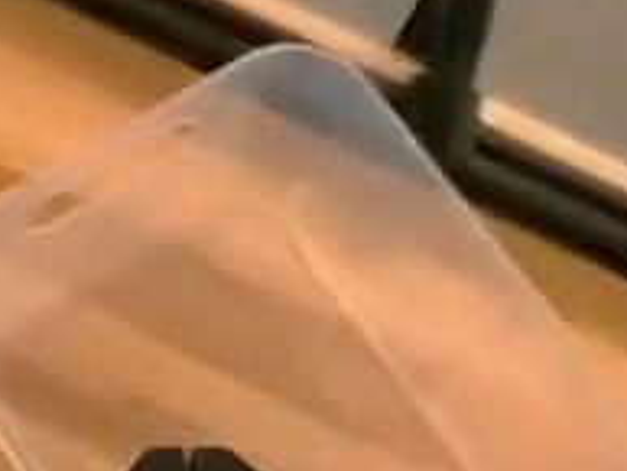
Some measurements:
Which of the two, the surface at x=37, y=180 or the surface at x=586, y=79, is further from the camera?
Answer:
the surface at x=586, y=79
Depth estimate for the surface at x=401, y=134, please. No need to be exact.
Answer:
around 40 centimetres
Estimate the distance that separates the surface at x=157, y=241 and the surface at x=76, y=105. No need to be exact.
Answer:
around 6 centimetres
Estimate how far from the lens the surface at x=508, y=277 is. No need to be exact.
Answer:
around 39 centimetres
